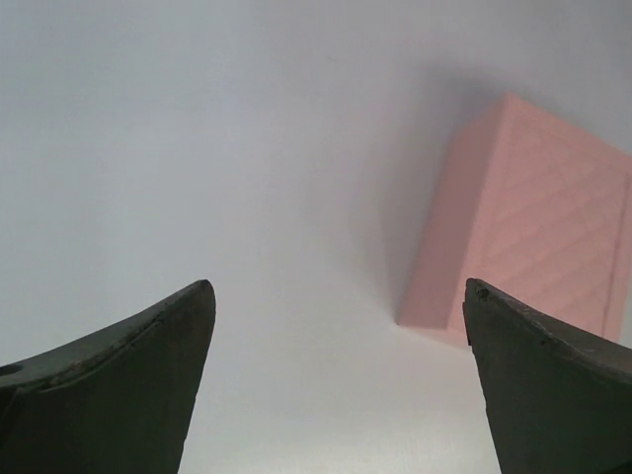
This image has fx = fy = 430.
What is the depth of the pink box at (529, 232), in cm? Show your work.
True span ≈ 19.4 cm
Endpoints: (433, 204), (631, 262)
Apparent span = √((631 − 433)² + (262 − 204)²) = 206 px
Depth = focal length × true span / apparent span = 430 × 19.4 / 206 = 40.5 cm
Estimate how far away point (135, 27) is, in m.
0.416
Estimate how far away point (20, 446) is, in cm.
6.1
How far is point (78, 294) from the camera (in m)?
0.367
